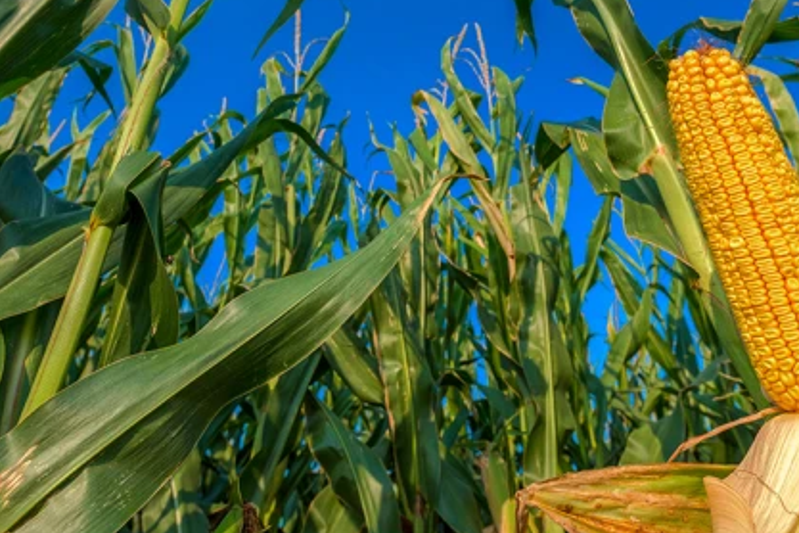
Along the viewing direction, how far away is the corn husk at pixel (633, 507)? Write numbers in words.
fifty-seven centimetres
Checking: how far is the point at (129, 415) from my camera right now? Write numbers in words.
fifty-one centimetres
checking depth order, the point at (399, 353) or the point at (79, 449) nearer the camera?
the point at (79, 449)
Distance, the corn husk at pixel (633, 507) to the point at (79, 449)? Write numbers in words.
thirty-one centimetres
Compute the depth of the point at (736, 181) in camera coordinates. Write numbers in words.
fifty-eight centimetres
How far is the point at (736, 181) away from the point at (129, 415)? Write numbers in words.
thirty-six centimetres
